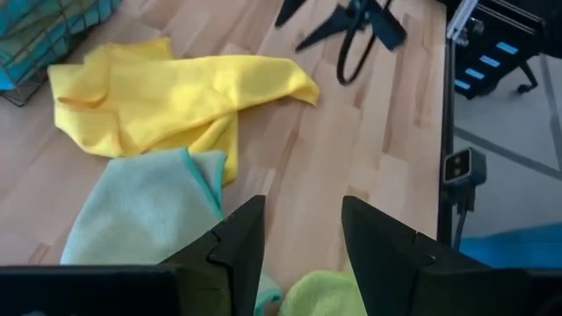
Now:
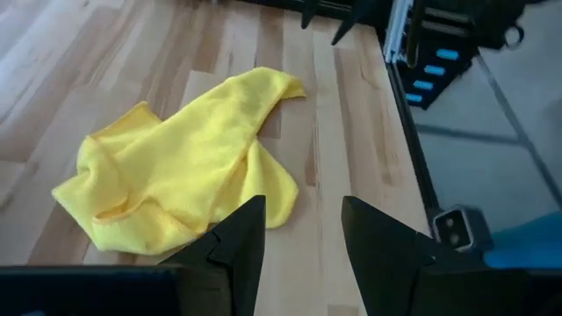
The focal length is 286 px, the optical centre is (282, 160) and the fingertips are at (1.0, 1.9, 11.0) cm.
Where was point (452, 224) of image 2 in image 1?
[459, 161]
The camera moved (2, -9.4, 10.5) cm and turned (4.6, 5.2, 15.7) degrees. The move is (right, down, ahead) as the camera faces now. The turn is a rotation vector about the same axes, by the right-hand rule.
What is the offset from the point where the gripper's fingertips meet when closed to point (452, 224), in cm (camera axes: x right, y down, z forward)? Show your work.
Match in image 1: (459, 161)
Lens distortion: small
With the camera's turn undone = (459, 161) rotated by (-4.6, -5.2, -15.7) degrees = (422, 141)
Shift in y = 141 - 224 = -83 px
Pixels from centre = 141 - 160 = -19 px
Depth = (focal length · move down - pixels from centre · move ahead) / shift = (286 · (-9.4) - (-19) · 10.5) / (-83) = (-2688.4 - (-199.5)) / (-83) = -2488.9 / (-83) = 30.0 cm
Right of the camera ≈ 18.1 cm
Down from the camera ≈ 6.8 cm
Offset = (right, down, depth) - fingertips = (18.1, 6.8, 30.0) - (1.0, 1.9, 11.0) = (17.1, 4.9, 19.0) cm
If I closed now, would that point be between the fingertips? no
